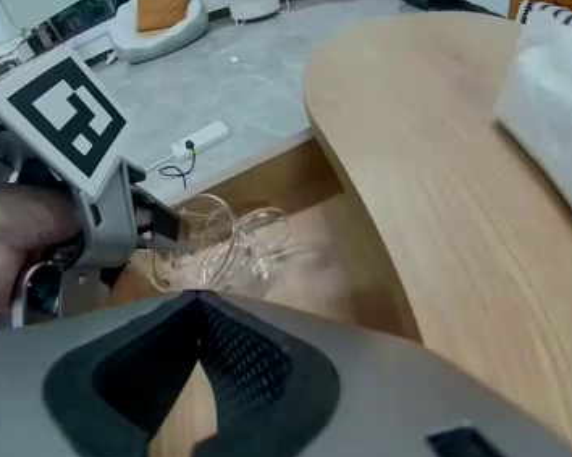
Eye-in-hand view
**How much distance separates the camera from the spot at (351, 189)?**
~14.4 cm

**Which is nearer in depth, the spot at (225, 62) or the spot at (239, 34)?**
the spot at (225, 62)

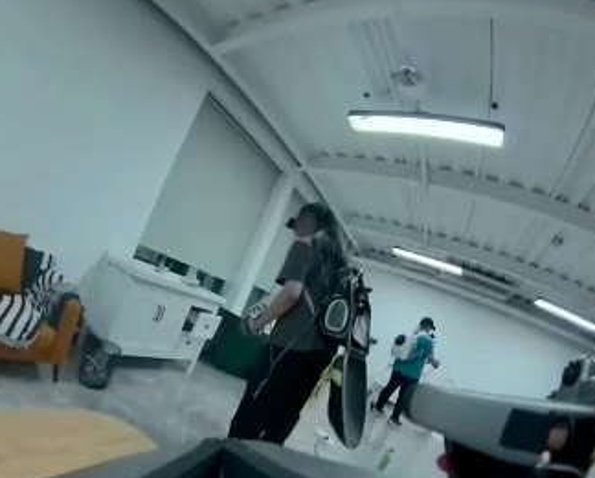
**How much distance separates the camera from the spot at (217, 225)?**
~298.0 cm

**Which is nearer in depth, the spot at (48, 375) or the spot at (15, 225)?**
the spot at (48, 375)

